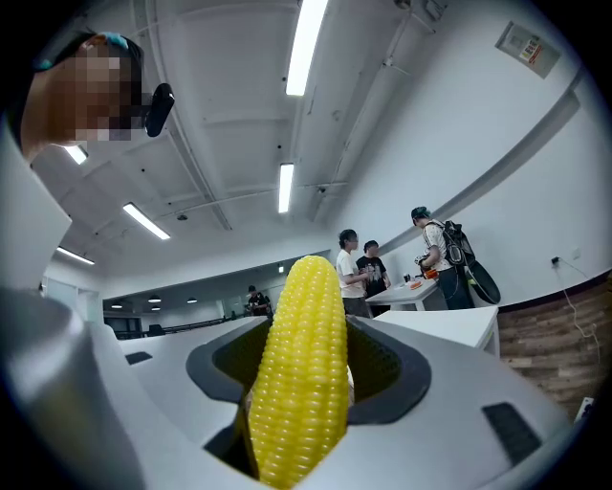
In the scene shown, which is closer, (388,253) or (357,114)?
(357,114)

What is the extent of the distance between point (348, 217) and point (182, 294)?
655.7 cm

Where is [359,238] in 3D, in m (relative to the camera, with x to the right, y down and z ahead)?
(1.180, -0.140, 3.129)

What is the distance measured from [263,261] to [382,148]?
11.611 feet

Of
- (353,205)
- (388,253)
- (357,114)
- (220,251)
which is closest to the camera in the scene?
(357,114)

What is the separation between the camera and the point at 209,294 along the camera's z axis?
4818mm

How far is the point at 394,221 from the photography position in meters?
2.14

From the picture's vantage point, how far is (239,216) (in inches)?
140.00

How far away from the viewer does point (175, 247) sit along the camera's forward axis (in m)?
3.25

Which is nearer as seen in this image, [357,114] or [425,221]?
[425,221]

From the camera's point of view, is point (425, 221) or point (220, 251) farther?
point (220, 251)

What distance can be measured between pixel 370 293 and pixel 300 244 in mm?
2357

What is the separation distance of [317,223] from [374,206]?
2115 mm

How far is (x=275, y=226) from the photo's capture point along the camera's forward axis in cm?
406.3

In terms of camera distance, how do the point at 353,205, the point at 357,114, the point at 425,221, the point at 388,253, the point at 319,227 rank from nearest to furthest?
the point at 425,221 → the point at 357,114 → the point at 388,253 → the point at 353,205 → the point at 319,227

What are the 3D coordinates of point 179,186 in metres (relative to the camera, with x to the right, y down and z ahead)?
(-2.489, -1.156, 2.184)

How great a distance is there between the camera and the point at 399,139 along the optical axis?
1585 mm

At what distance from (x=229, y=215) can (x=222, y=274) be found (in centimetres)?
149.5

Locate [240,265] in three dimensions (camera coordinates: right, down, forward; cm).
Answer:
(-170.1, 53.1, 353.5)

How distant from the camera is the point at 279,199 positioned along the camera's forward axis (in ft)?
8.46

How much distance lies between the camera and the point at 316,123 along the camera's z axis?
1.87 metres

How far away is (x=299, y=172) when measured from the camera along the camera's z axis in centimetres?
272.4

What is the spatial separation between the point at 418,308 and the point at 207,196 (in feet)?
12.44
